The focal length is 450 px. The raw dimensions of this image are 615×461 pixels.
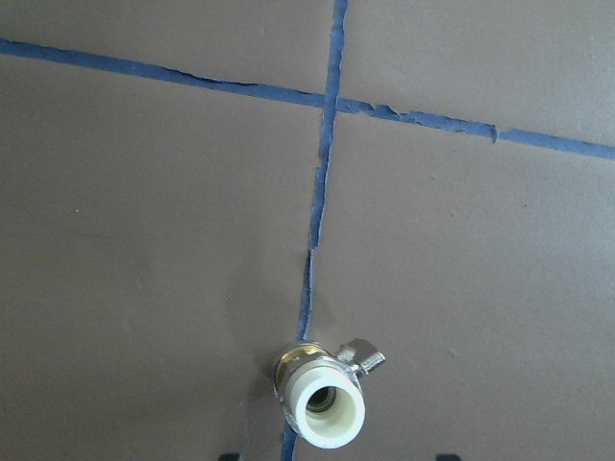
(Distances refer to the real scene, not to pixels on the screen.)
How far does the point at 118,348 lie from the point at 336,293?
0.145 metres

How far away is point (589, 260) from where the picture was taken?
1.098 feet

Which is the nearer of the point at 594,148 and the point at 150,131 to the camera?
the point at 150,131

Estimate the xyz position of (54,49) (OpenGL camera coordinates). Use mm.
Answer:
(-167, 121, -292)

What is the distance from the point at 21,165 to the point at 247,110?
148 millimetres

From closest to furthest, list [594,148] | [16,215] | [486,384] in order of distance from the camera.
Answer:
[16,215] < [486,384] < [594,148]

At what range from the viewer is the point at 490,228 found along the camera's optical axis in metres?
0.326

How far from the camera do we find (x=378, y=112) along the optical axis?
0.320 meters

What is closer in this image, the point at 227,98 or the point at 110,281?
the point at 110,281

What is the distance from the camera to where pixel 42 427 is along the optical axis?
273mm

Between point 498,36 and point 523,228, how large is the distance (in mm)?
147

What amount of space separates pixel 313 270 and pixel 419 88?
153 mm

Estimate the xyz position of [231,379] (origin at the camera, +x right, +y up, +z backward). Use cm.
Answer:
(-5.0, -9.6, -29.1)

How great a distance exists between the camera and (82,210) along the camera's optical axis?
0.287 meters

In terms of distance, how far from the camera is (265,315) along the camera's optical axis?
29.8 cm

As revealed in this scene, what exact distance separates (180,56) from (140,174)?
0.085 metres

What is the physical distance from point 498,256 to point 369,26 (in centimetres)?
19.2

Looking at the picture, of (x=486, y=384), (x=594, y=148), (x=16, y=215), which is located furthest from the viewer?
(x=594, y=148)

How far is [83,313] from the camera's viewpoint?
0.282 metres

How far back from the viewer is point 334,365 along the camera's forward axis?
222mm

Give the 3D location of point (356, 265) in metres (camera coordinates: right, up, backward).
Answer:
(0.033, -0.023, -0.309)

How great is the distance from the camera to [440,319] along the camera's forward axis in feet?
1.033

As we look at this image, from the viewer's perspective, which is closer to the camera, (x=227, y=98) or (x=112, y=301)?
(x=112, y=301)
